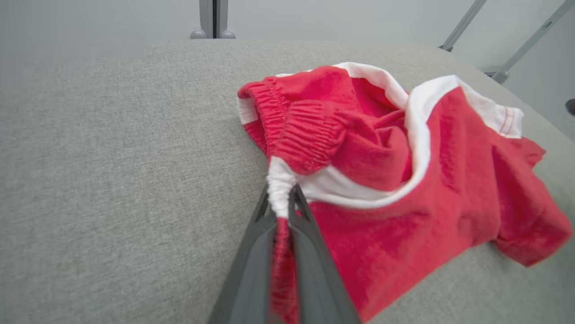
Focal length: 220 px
What is the distance between the camera and the spot at x=130, y=146?
13.9 cm.
Estimate the distance that separates the spot at x=305, y=157 and the spot at x=305, y=67.
20.3 cm.
When you look at this picture and think about how far things are from the camera, which would you say is nearer, the spot at x=305, y=67 or the spot at x=230, y=244?
The spot at x=230, y=244.
Which one is closer to the lens, the spot at x=304, y=163 or the spot at x=419, y=96, in this image?
The spot at x=304, y=163.
What's the distance to the spot at x=266, y=95 from the camera position?
14.0 cm.
Estimate the real-world distance between the spot at x=304, y=163 and the spot at x=419, y=96.
10.4 cm.
